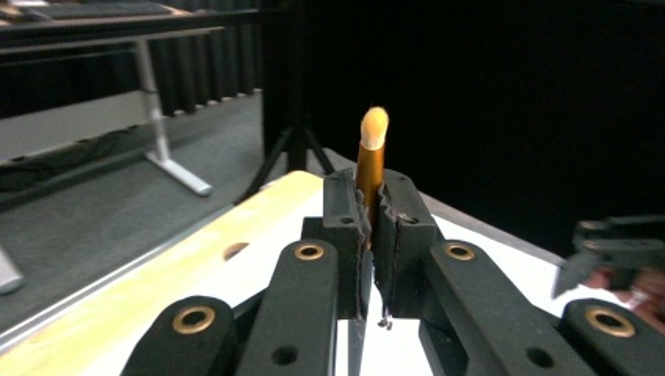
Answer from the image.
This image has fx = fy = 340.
What's the as-the-crow-flies distance from the slim gold-ferruled brush at (372, 157) to the spot at pixel (130, 94)? Round it. 6 ft.
Is the slim gold-ferruled brush at (372, 157) further back in the scene than the spot at pixel (621, 173)? Return a boolean. False
How do the spot at pixel (130, 94) and the spot at pixel (388, 343) compare, which is closer to the camera? The spot at pixel (388, 343).
Where along the depth axis is the spot at pixel (220, 124), counting from the camera? Round it. 7 ft.
how far apart the spot at pixel (101, 79) and the spot at pixel (491, 61)
Round it. 6 ft.
